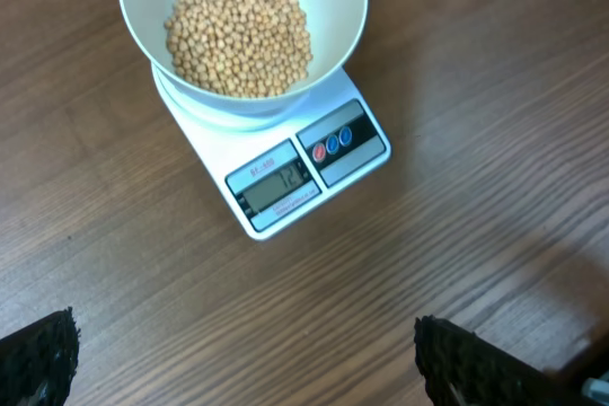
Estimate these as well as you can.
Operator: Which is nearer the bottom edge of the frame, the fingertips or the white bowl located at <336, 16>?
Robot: The fingertips are nearer the bottom of the frame than the white bowl located at <336, 16>.
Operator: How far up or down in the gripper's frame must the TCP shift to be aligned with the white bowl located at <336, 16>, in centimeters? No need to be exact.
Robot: In the gripper's frame, the vertical correction needed to align with the white bowl located at <336, 16> is 8 centimeters up.
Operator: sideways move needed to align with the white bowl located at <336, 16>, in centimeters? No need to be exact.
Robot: Roughly 6 centimeters right.
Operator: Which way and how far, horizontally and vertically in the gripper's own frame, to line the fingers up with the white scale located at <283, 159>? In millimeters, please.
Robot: The sideways and vertical offset from the gripper's axis to the white scale located at <283, 159> is 24 millimeters right and 32 millimeters down.
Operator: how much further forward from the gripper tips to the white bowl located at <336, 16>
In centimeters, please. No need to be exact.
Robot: That'd be 24 centimeters.
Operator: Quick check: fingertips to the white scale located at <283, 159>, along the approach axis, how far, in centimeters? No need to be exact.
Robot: Roughly 23 centimeters ahead of the tips.
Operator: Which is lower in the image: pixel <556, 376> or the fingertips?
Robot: In the image, pixel <556, 376> appears lower than the fingertips.
